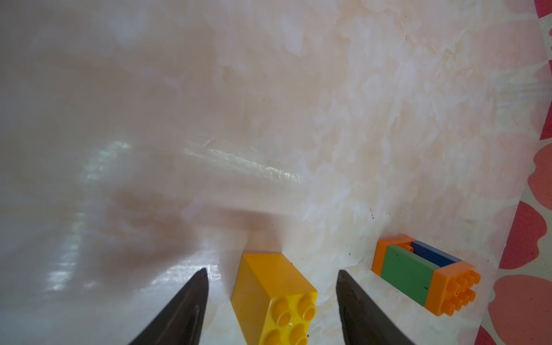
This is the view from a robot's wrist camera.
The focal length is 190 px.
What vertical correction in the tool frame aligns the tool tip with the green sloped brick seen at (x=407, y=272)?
It's 6.9 centimeters down.
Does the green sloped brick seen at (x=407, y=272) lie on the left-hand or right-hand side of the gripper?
I'd say right.
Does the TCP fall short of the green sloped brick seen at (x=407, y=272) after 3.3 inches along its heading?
No.
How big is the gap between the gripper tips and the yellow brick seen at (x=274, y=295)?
I'd put it at 1.0 centimeters.
